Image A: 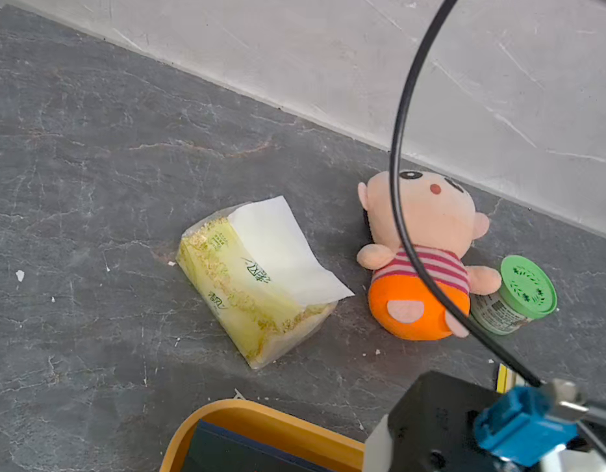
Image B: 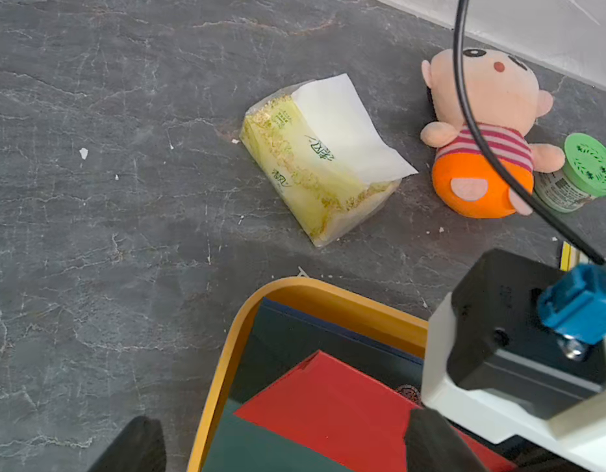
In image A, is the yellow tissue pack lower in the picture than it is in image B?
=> Yes
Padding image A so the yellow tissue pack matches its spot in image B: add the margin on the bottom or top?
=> Bottom
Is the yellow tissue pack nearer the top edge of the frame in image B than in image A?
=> Yes
